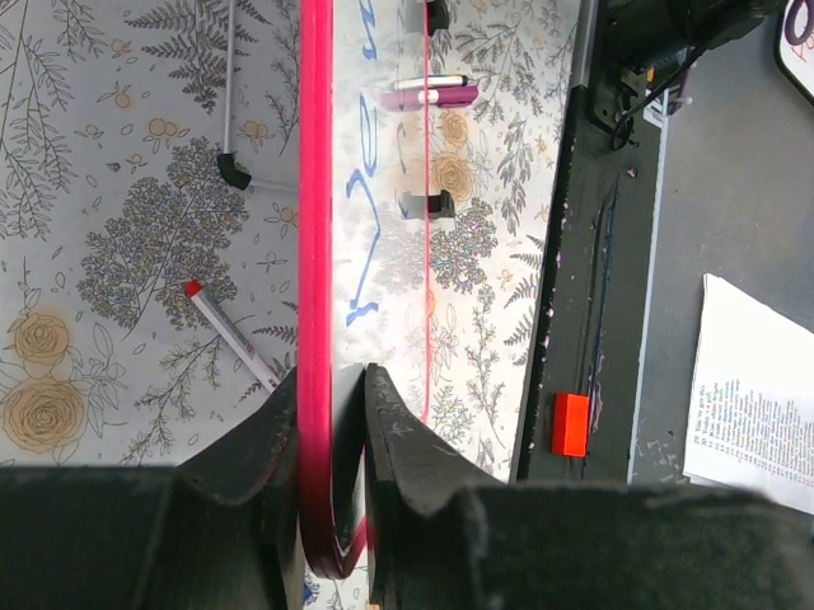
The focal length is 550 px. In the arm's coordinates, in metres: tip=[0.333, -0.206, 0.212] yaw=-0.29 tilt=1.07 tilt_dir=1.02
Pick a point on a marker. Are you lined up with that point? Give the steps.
Marker: at (227, 329)
Where the gripper would land if lowered vertically: (195, 382)
Offset right in the picture ≈ 0.016 m
Offset up in the picture ≈ 0.032 m
Picture right, in the arm's axes = (cos(yaw), sin(yaw)) = (cos(-0.29), sin(-0.29)) = (0.958, -0.286)
Picture up, in the arm's axes = (-sin(yaw), cos(yaw)) = (0.286, 0.958)
Move = offset right * picture right + offset up * picture up = 0.016 * (0.958, -0.286) + 0.032 * (0.286, 0.958) = (0.024, 0.026) m
Target = tip + move = (0.333, -0.206) + (0.024, 0.026) = (0.357, -0.180) m
Distance to move = sqrt(0.024^2 + 0.026^2) = 0.035 m
Lined up (within 0.02 m)? 0.035 >= 0.02, so no
